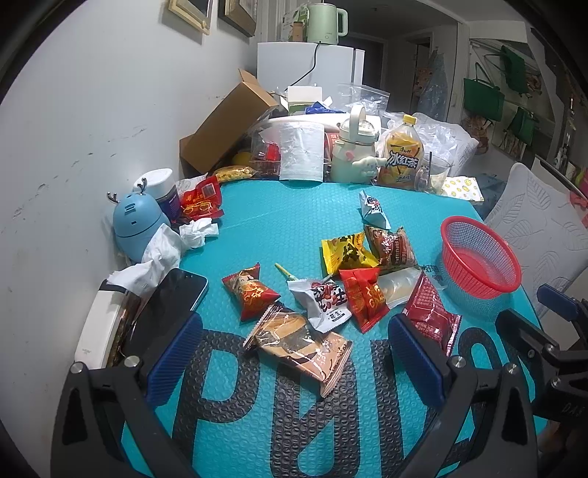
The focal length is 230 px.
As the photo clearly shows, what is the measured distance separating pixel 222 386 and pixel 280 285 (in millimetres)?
145

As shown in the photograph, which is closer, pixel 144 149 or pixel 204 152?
pixel 144 149

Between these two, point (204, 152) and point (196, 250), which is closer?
point (196, 250)

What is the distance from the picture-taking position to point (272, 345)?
0.203 metres

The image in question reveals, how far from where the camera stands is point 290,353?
19.8 centimetres

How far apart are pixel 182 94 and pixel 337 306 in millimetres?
561

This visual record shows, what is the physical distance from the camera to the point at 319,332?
217 millimetres

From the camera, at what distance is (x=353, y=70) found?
797 millimetres

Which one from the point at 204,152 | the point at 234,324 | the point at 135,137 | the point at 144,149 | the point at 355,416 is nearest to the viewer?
the point at 355,416

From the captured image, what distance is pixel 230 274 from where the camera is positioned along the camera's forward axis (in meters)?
0.276

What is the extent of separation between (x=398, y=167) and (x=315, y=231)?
10.74 inches

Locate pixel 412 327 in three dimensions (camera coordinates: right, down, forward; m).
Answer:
(0.055, 0.036, 0.089)

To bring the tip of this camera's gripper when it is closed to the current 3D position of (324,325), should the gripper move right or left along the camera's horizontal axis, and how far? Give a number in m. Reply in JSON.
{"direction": "right", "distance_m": 0.032}

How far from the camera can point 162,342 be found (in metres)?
0.074

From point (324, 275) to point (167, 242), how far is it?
0.226m

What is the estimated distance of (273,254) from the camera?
323 mm

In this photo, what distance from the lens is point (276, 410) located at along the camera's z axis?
0.565ft

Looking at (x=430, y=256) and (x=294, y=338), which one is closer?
(x=294, y=338)

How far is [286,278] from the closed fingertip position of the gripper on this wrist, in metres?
0.164

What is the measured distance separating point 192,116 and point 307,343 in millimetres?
593

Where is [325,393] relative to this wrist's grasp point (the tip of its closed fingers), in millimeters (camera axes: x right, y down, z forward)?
(30, 99, 47)

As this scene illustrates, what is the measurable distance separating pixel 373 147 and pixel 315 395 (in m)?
0.464

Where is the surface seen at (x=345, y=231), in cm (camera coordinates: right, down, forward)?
(8.7, -2.9, 37.0)

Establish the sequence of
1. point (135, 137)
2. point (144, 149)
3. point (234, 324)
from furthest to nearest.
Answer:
point (144, 149) → point (135, 137) → point (234, 324)

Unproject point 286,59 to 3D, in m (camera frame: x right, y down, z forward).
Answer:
(-0.029, -0.861, 0.760)

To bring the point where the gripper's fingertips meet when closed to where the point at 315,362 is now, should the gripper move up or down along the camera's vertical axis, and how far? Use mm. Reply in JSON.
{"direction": "down", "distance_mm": 70}

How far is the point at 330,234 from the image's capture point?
0.363 metres
